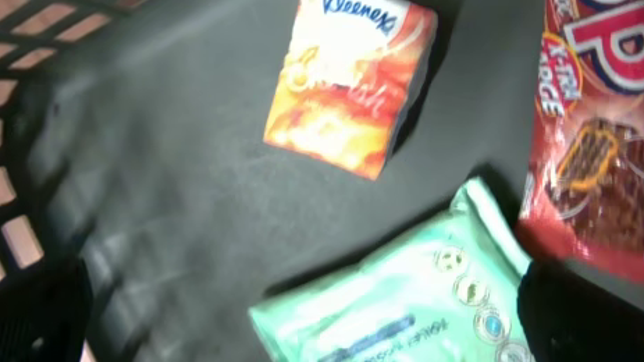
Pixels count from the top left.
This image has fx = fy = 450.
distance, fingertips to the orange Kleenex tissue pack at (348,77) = 96 millimeters
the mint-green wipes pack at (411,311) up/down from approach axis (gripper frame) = 80 millimeters down
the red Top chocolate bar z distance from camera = 169 millimeters
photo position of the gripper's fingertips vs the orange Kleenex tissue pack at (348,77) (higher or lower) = Lower
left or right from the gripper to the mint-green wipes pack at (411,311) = Right
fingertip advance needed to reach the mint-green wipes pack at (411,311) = 63 millimeters
